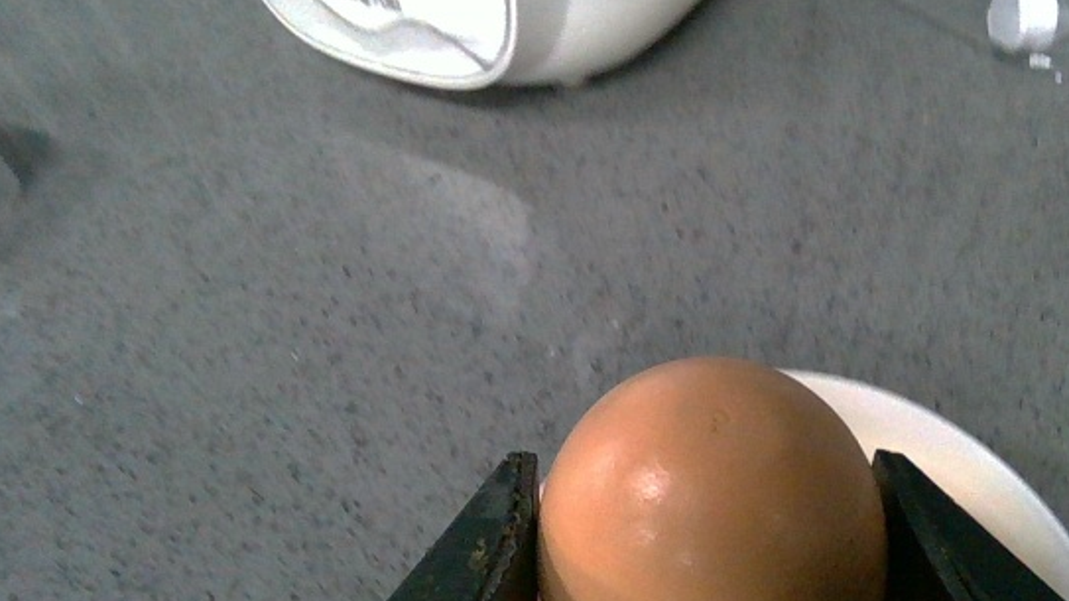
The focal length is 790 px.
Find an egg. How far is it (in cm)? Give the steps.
Location: (711, 517)
Opposite edges: (540, 553), (884, 553)
Size in pixels = 884 - 540 = 344 px
Actual size ≈ 3.8 cm
Distance = focal length · actual size / size in pixels = 790 · 3.8 / 344 = 8.7 cm
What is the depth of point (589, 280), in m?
0.277
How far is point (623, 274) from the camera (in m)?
0.277
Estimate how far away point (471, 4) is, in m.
0.284
